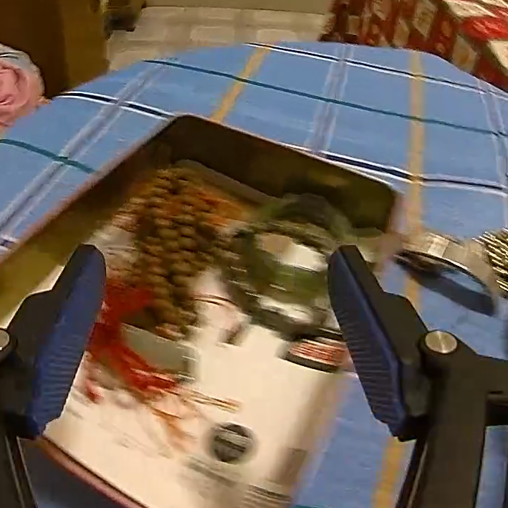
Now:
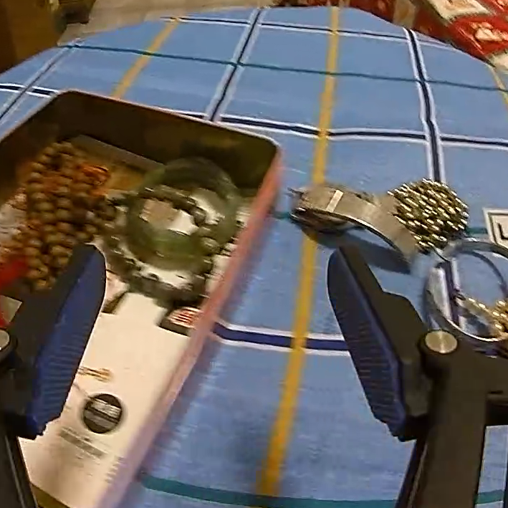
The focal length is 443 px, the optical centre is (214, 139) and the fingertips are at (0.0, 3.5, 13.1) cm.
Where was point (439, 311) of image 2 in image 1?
out of view
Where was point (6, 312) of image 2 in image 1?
[126, 339]
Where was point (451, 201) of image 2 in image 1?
out of view
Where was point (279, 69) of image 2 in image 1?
[369, 109]
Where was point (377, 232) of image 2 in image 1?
[475, 277]
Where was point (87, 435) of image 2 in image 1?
[216, 465]
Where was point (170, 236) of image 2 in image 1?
[295, 271]
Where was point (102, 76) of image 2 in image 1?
[199, 99]
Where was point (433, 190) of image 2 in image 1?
out of view
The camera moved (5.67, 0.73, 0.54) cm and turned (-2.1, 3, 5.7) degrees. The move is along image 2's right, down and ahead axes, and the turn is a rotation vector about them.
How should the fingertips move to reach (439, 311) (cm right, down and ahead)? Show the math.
Match in image 1: out of view, so can't triangulate
Depth ≈ 18.7 cm
Right of the camera ≈ 11.1 cm
Down from the camera ≈ 8.5 cm
From the fingertips = (right, down, depth) − fingertips = (11.1, 8.5, 18.7) − (0.0, 3.5, 13.1) = (11.1, 5.0, 5.6) cm
Between the fingers? no
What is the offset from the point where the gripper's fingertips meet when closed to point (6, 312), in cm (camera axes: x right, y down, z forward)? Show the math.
Match in image 1: (126, 339)
Lens distortion: too large to triangulate
Depth ≈ 17.5 cm
Right of the camera ≈ -9.5 cm
Down from the camera ≈ 7.9 cm
From the fingertips = (right, down, depth) − fingertips = (-9.5, 7.9, 17.5) − (0.0, 3.5, 13.1) = (-9.5, 4.4, 4.4) cm
Between the fingers? no
